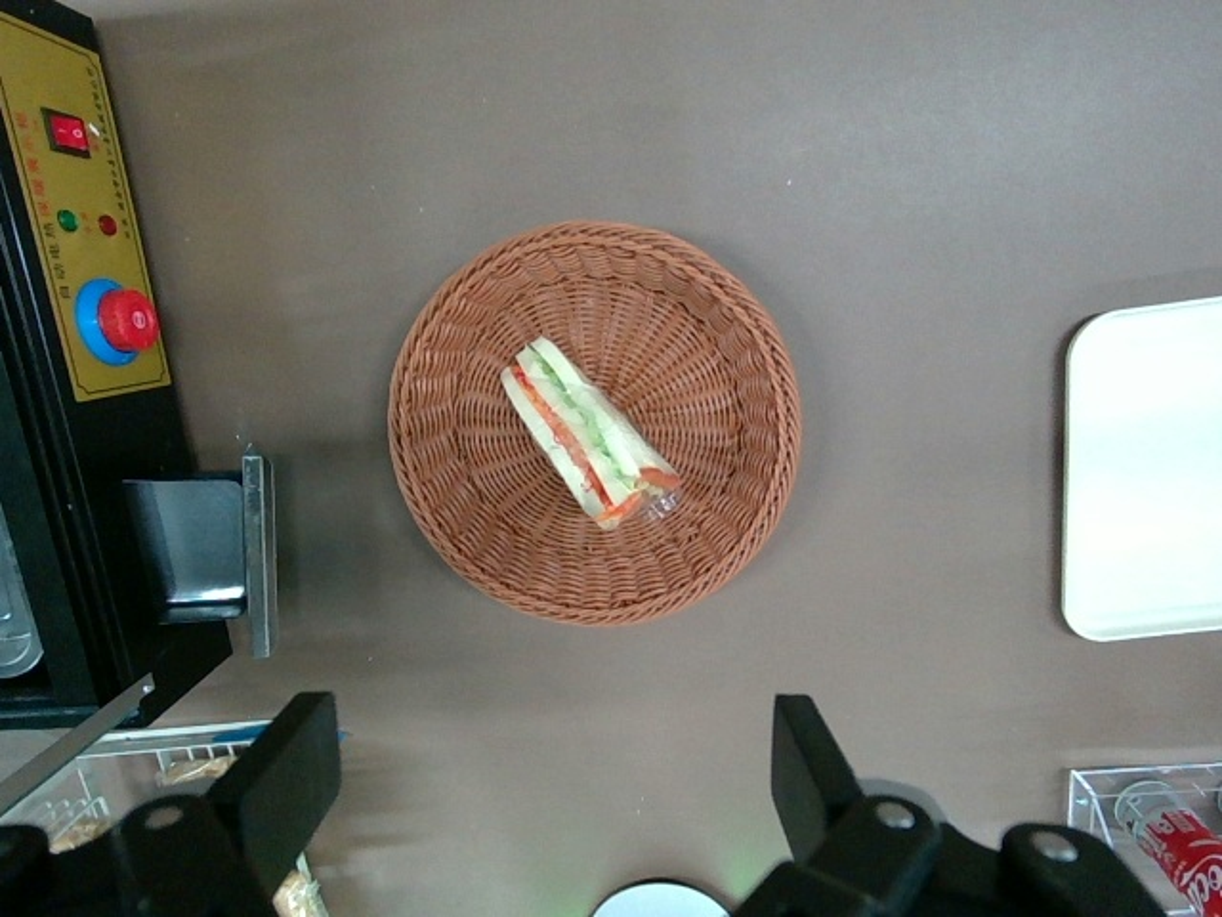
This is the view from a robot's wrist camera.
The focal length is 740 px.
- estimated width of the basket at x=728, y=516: 28.9 centimeters
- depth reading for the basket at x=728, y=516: 56.0 centimeters
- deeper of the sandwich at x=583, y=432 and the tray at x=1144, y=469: The tray
